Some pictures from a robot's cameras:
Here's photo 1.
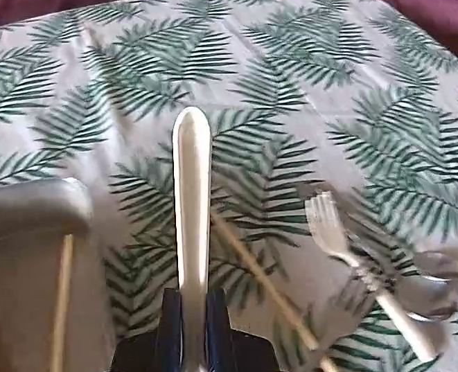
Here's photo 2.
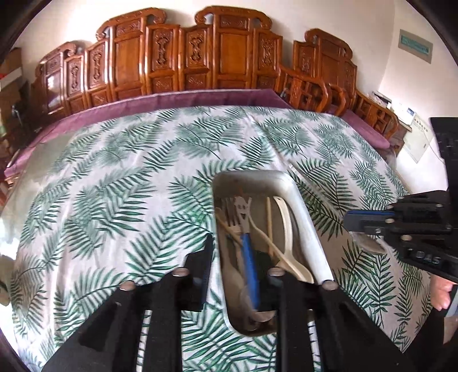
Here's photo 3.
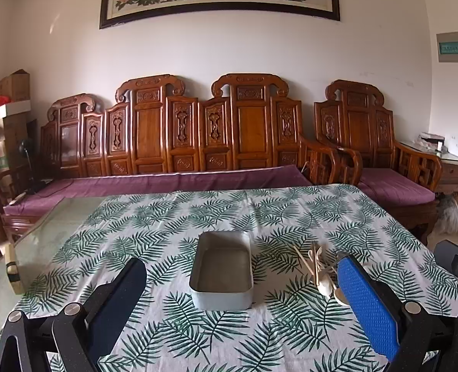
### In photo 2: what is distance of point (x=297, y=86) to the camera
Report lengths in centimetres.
82.2 centimeters

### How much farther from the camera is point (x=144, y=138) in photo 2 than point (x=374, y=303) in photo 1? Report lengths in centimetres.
10.1 centimeters

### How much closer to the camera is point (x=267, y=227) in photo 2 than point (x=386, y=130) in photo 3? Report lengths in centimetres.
126.9 centimeters

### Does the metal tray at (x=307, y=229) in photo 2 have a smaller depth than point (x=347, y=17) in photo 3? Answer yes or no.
Yes

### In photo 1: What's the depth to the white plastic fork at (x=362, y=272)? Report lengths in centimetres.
30.1 centimeters

